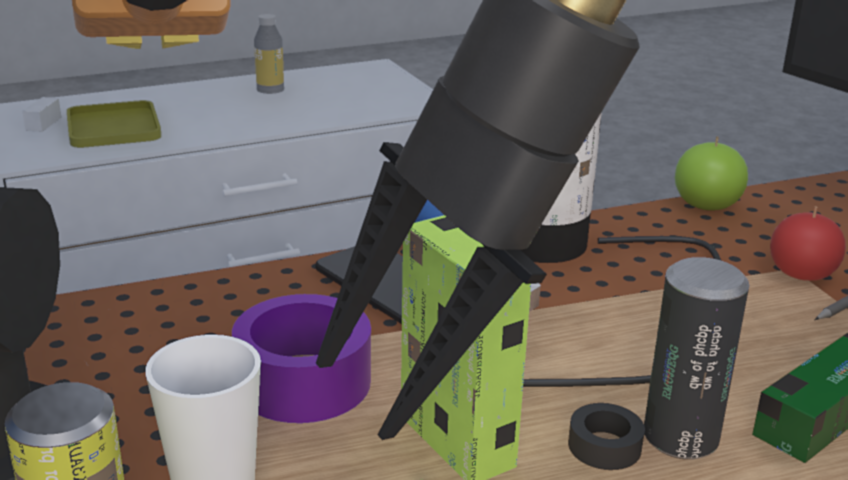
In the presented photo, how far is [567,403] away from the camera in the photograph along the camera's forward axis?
0.759 metres

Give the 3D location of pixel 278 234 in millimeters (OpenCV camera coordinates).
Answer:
(-246, -9, 1723)

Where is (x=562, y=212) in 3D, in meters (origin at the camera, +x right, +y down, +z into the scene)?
(0.127, -0.025, 0.938)

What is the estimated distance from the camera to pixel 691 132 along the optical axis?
140.17 inches

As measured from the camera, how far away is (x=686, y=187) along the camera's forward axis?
1051mm

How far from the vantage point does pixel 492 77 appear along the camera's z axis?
43.3cm

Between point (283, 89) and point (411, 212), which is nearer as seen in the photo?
point (411, 212)

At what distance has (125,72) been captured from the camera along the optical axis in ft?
13.202

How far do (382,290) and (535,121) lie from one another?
0.471 metres

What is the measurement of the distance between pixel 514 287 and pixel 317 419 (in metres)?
0.302

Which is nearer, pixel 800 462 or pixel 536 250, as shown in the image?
pixel 800 462

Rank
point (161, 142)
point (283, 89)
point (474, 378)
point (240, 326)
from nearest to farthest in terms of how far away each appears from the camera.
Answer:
point (474, 378) < point (240, 326) < point (161, 142) < point (283, 89)

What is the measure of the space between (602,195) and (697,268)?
2.424 metres

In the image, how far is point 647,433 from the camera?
714mm

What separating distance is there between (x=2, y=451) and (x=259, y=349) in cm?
18.0

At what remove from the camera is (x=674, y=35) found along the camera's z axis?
469.1 cm

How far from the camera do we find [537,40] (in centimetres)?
42.1
